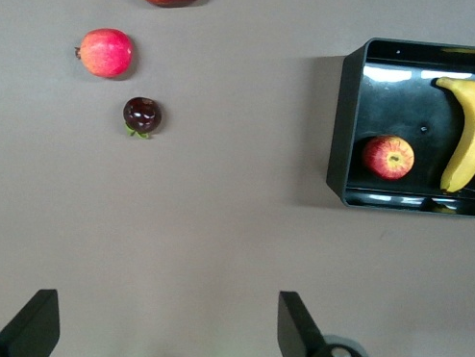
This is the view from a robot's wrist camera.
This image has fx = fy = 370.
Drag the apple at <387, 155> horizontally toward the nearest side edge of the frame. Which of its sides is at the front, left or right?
right
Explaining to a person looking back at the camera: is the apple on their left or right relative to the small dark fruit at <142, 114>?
left
